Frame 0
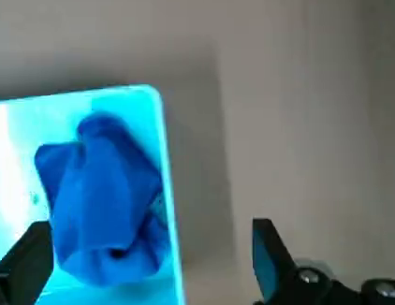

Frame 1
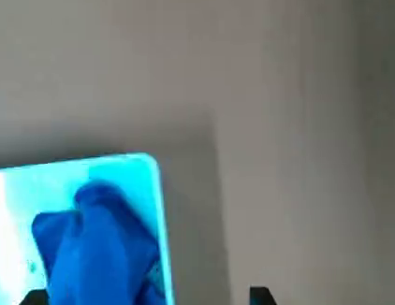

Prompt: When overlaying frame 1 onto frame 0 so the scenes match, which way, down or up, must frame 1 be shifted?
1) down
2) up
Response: 2

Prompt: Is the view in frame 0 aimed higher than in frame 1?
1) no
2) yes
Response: 1

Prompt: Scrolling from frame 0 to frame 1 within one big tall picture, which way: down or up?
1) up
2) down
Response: 1

